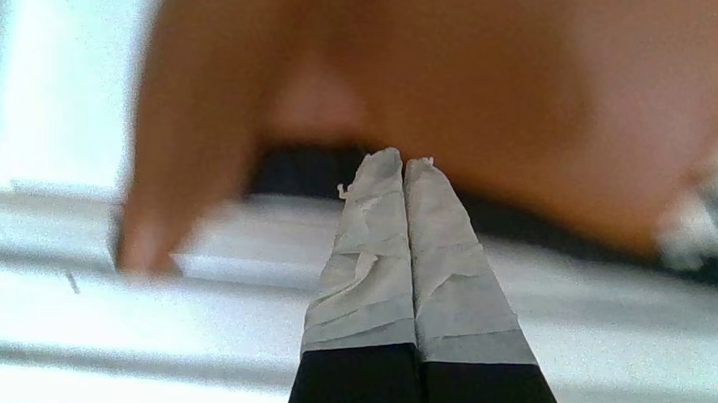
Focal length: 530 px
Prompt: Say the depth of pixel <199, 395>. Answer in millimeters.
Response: 236 mm

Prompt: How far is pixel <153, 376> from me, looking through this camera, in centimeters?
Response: 23.4 cm

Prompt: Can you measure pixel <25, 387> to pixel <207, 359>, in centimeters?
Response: 8.1 cm

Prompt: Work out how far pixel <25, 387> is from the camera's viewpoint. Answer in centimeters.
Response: 22.9 cm

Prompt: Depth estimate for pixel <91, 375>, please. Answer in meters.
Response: 0.231 m

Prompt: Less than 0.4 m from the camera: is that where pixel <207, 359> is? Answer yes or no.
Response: yes

